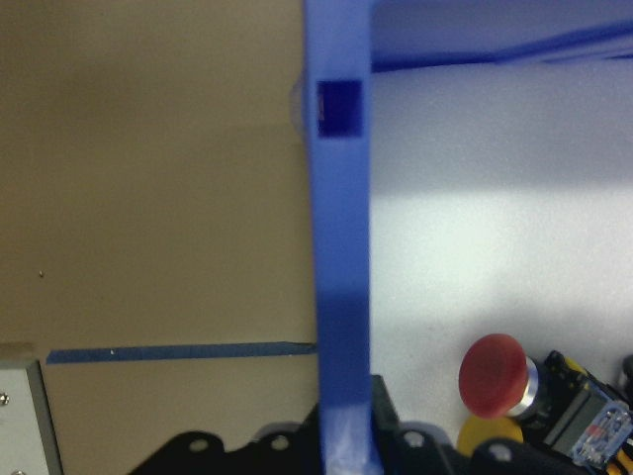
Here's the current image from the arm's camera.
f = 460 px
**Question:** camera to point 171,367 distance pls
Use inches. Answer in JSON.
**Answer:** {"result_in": 11.7}

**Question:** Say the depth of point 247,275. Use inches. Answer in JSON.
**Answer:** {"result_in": 11.2}

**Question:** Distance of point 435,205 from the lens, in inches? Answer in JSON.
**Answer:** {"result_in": 10.9}

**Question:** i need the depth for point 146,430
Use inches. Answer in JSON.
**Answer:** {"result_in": 12.1}

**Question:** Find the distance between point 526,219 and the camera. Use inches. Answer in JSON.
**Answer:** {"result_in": 11.1}

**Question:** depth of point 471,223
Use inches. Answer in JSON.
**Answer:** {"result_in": 11.0}

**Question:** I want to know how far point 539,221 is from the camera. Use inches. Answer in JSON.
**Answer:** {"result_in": 11.1}

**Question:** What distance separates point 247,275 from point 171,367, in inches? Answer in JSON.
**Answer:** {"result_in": 3.2}

